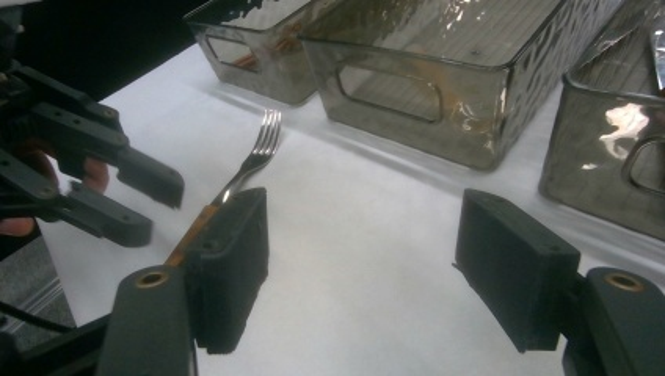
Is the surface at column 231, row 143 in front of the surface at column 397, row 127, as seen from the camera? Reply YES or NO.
NO.

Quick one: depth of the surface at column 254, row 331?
18.9 centimeters.

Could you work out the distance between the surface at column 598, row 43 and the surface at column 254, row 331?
22.6 centimeters.

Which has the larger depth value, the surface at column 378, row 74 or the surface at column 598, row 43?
The surface at column 378, row 74.

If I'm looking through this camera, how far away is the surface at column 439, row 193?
21.9 centimeters.

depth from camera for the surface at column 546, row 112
24.1 centimeters.

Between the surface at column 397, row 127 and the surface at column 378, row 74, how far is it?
4.1 centimeters.

